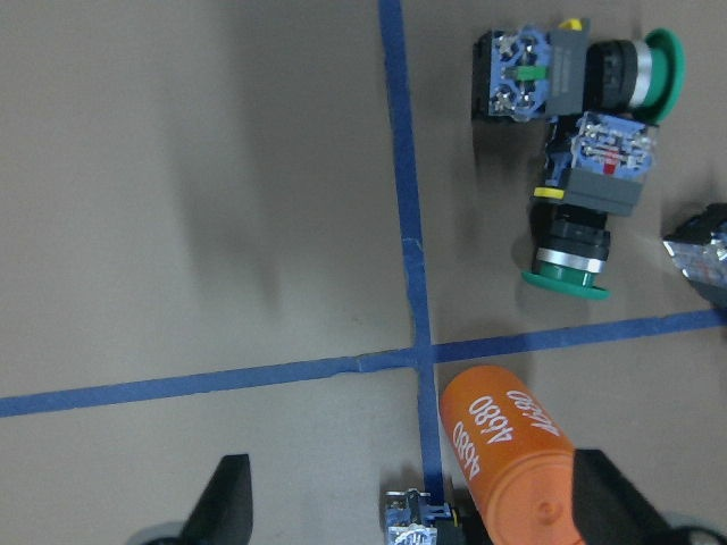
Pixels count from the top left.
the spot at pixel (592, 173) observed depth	22 centimetres
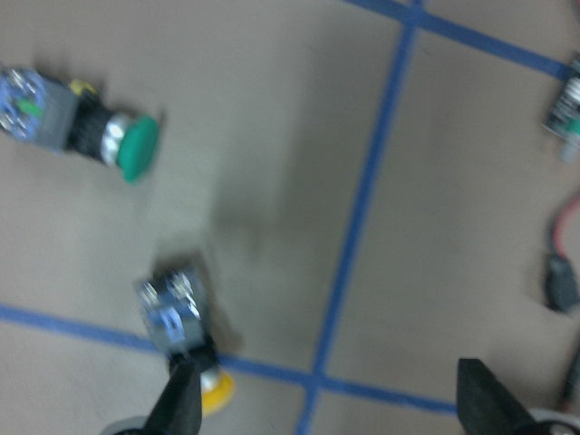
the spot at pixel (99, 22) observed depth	24 centimetres
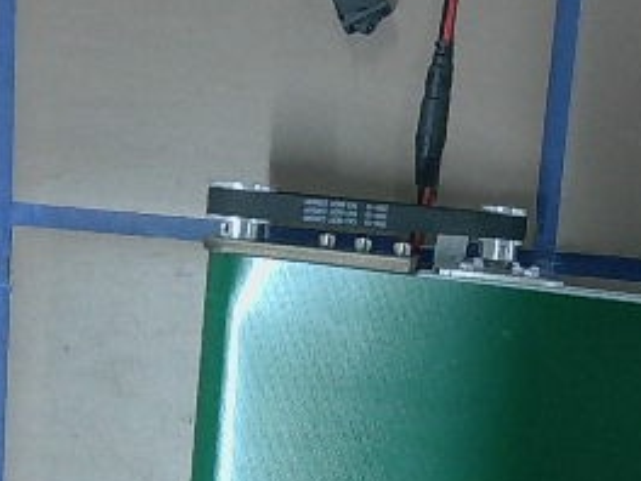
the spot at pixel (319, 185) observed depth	49 centimetres
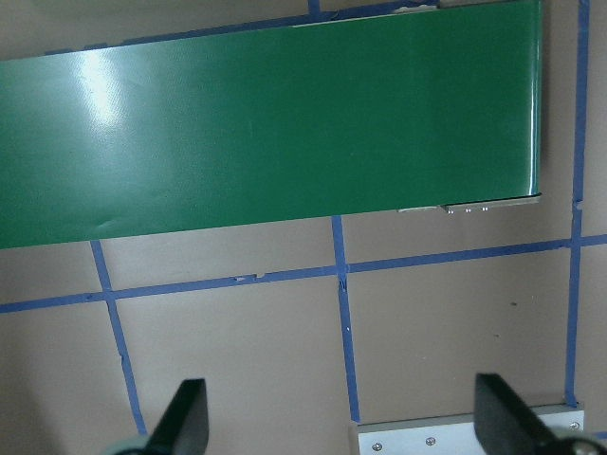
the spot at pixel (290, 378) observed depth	49 centimetres
